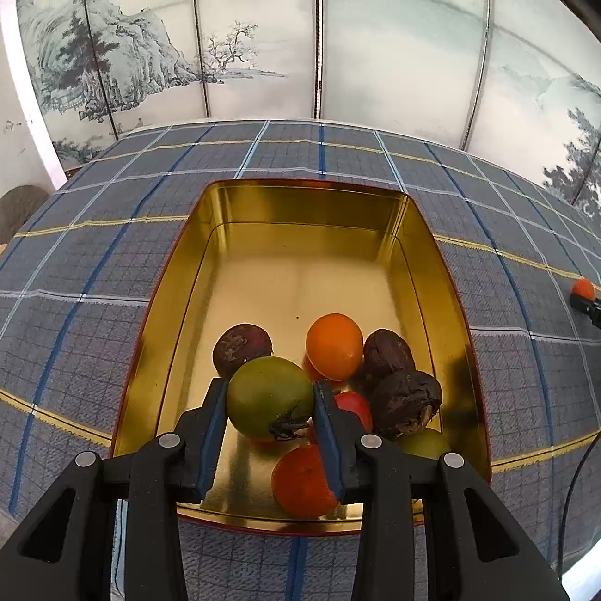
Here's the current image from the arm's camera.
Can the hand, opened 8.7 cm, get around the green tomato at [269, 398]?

yep

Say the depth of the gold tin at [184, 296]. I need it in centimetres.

It's about 19.6 cm away.

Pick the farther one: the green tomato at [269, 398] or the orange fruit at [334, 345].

It's the orange fruit.

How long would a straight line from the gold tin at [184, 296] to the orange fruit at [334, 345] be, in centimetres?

11.0 cm

